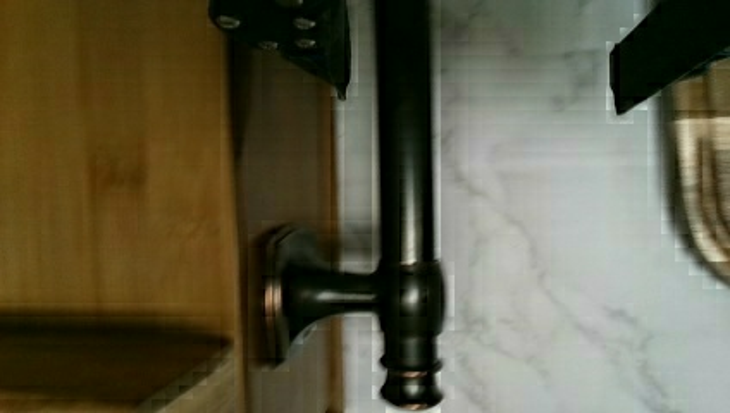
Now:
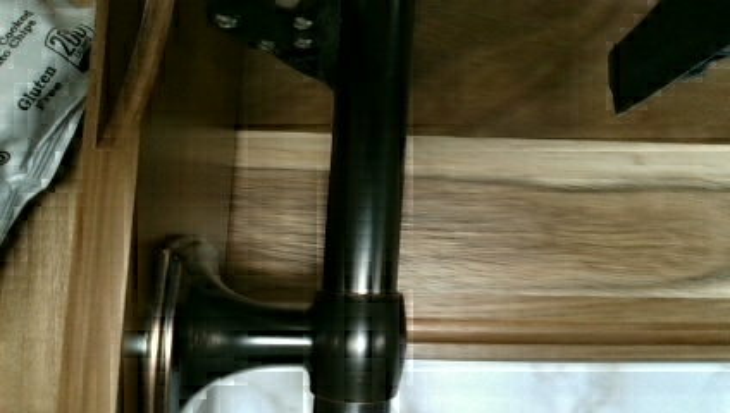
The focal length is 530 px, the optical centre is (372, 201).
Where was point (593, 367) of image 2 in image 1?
out of view
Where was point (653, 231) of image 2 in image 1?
out of view
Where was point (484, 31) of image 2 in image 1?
out of view
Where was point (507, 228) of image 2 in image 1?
out of view
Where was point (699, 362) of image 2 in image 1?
out of view
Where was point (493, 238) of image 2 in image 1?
out of view
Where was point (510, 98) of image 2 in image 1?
out of view
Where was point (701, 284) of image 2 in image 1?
out of view
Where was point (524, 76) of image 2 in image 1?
out of view
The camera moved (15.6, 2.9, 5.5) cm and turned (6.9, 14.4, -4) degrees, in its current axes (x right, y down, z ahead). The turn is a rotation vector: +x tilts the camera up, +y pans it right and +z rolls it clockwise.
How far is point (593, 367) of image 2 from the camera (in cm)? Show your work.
Match in image 1: out of view, so can't triangulate
Depth by eye ≈ 22.6 cm
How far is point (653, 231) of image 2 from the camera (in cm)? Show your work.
Match in image 1: out of view, so can't triangulate
Depth by eye ≈ 21.6 cm
